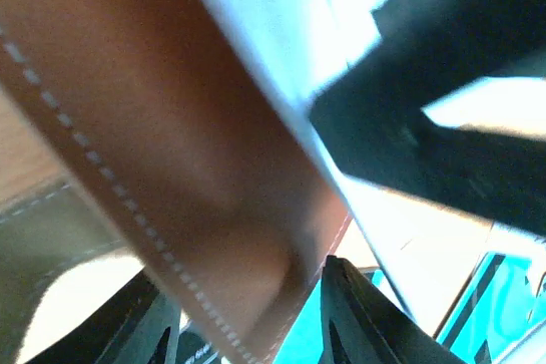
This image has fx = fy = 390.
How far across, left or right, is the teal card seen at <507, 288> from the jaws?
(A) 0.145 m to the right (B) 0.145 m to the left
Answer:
(A)
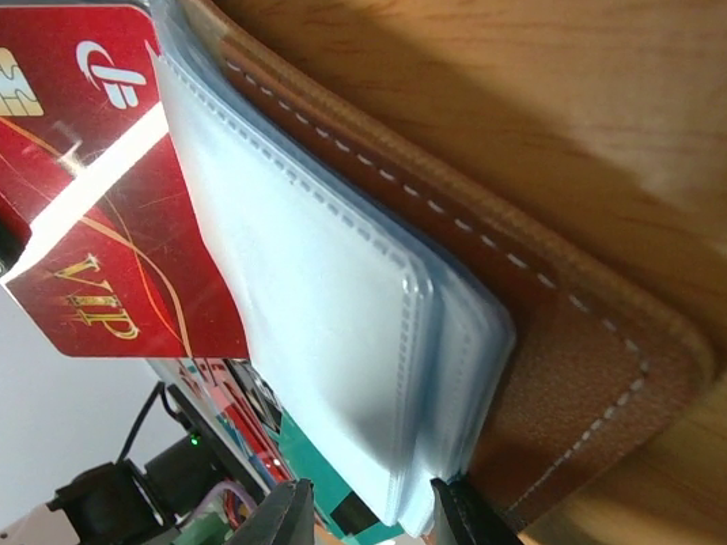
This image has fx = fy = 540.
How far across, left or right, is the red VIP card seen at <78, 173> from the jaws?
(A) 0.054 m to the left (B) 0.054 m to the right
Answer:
(A)
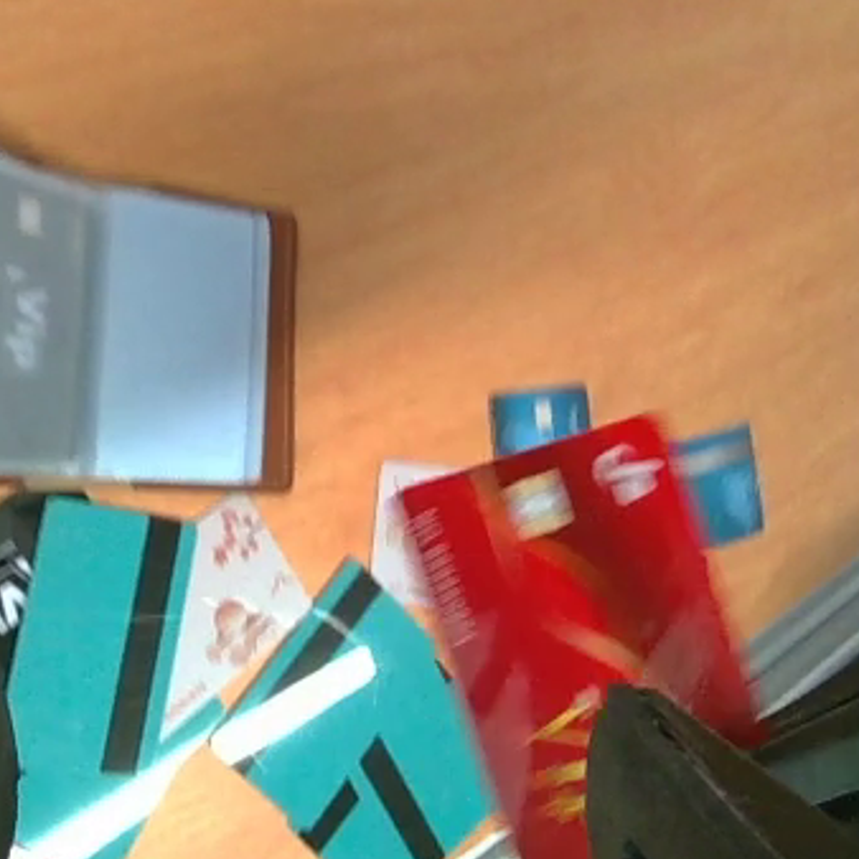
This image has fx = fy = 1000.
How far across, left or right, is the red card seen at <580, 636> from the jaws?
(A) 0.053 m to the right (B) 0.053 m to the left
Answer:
(A)
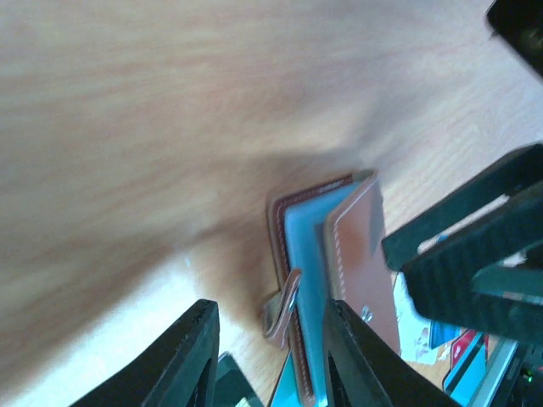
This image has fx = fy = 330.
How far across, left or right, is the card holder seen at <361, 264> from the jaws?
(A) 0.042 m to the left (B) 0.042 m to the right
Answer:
(B)
